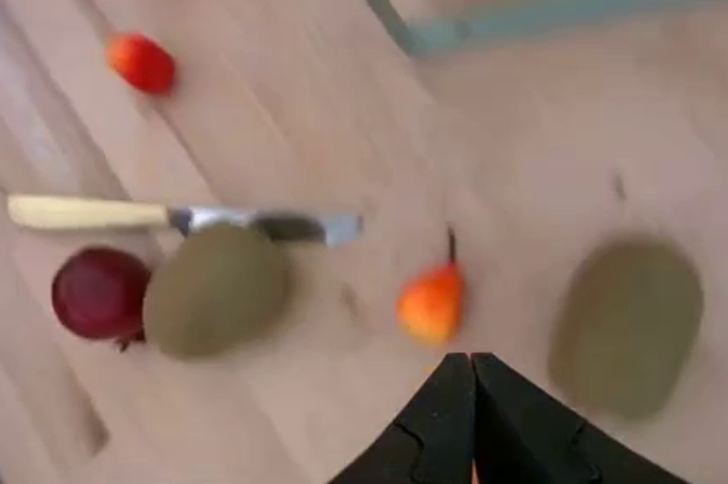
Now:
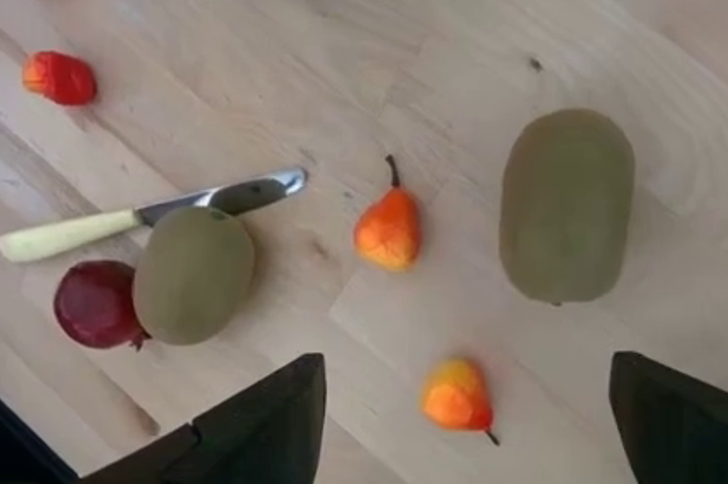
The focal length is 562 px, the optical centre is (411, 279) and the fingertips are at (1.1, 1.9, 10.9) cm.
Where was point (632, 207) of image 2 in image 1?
[692, 347]
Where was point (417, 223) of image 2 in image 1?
[463, 300]
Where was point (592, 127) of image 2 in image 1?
[671, 259]
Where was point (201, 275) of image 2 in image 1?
[226, 292]
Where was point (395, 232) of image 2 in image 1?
[441, 304]
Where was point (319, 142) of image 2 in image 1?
[383, 195]
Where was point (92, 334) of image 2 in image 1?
[87, 321]
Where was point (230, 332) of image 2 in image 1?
[230, 358]
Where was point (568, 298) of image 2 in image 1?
[611, 412]
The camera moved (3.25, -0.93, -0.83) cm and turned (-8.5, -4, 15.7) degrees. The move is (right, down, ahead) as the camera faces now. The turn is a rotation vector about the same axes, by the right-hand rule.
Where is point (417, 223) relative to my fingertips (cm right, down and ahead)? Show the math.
In image 1: (463, 300)
Lens distortion: small
Corrected for the turn = (463, 300) rotated by (8.5, 4, -15.7) degrees = (495, 197)
Shift in x = 495 − 417 = 78 px
Pixels from centre = 495 − 411 = 84 px
Depth = (focal length × move right − pixels from centre × move ahead) ÷ shift = (562 × 3.25 − 84 × (-0.83)) ÷ 78 = (1826.5 − (-69.72)) ÷ 78 = 1896.22 ÷ 78 = 24.3 cm
Right of the camera = (x − centre x) × depth ÷ focal length = (417 − 411) × 24.3 ÷ 562 = 0.3 cm
Down from the camera = (y − centre y) × depth ÷ focal length = (223 − 279) × 24.3 ÷ 562 = -2.4 cm
From the fingertips = (right, down, depth) − fingertips = (0.3, -2.4, 24.3) − (1.1, 1.9, 10.9) = (-0.8, -4.3, 13.4) cm
Between the fingers? no
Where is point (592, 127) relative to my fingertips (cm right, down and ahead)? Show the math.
In image 1: (671, 259)
Lens distortion: small
Corrected for the turn = (671, 259) rotated by (8.5, 4, -15.7) degrees = (700, 93)
Shift in x = 700 − 592 = 108 px
Pixels from centre = 700 − 411 = 289 px
Depth = (focal length × move right − pixels from centre × move ahead) ÷ shift = (562 × 3.25 − 289 × (-0.83)) ÷ 108 = (1826.5 − (-239.87)) ÷ 108 = 2066.37 ÷ 108 = 19.1 cm
Right of the camera = (x − centre x) × depth ÷ focal length = (592 − 411) × 19.1 ÷ 562 = 6.2 cm
Down from the camera = (y − centre y) × depth ÷ focal length = (127 − 279) × 19.1 ÷ 562 = -5.2 cm
From the fingertips = (right, down, depth) − fingertips = (6.2, -5.2, 19.1) − (1.1, 1.9, 10.9) = (5.1, -7.1, 8.2) cm
Between the fingers? no
